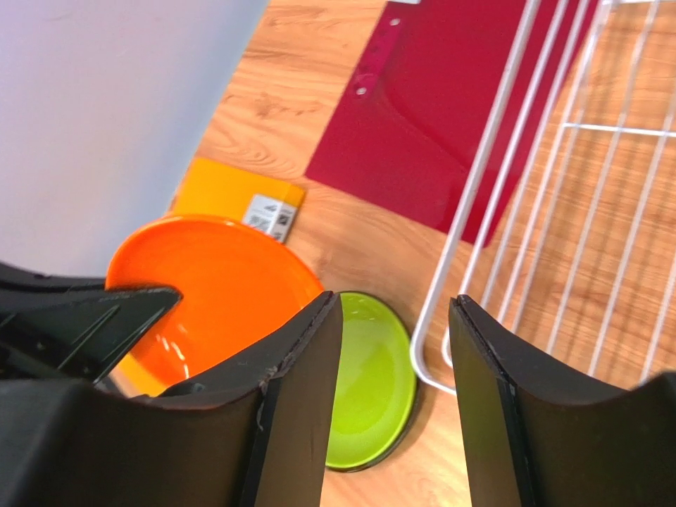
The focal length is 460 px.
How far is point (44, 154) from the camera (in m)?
0.582
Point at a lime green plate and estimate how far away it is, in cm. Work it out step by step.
Pixel: (375, 375)
Opposite edges: (368, 466), (382, 302)
Apparent span = sqrt((382 - 368)^2 + (466 - 302)^2) = 165 px
Real span ≈ 13.8 cm
Depth = focal length * real span / apparent span = 460 * 13.8 / 165 = 38.5 cm
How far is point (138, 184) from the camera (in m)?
0.670
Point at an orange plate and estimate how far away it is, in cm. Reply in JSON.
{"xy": [244, 282], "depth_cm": 28.3}
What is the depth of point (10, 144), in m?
0.555
